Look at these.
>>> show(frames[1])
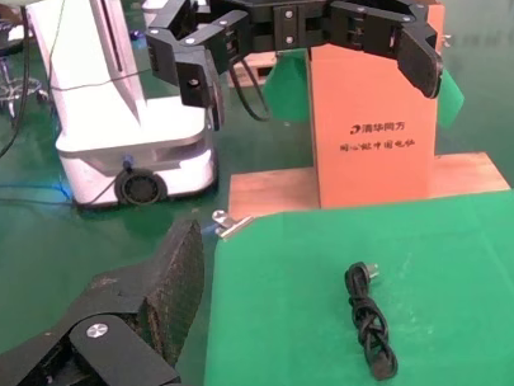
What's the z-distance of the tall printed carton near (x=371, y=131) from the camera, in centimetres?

169

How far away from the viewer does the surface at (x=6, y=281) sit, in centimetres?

193

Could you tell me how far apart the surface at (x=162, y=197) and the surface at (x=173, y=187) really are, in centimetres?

6

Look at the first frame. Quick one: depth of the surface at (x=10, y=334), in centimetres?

173

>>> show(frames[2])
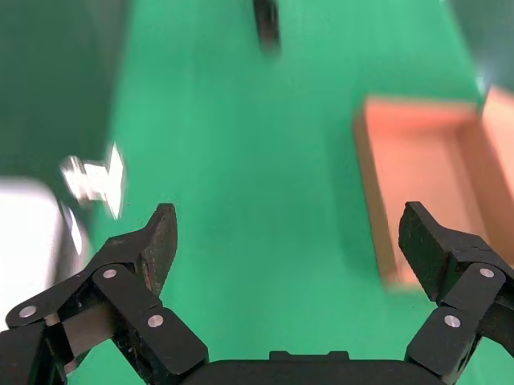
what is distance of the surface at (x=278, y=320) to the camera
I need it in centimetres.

38

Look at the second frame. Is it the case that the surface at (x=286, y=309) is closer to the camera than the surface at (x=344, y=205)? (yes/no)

yes

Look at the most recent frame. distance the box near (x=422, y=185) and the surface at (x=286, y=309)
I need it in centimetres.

25

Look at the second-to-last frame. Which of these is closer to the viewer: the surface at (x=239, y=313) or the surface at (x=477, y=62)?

surface at (x=239, y=313)

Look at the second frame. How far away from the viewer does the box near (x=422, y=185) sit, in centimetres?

47

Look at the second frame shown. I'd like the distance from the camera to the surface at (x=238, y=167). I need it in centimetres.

45

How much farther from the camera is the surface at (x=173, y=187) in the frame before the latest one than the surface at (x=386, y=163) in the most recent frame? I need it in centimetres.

174

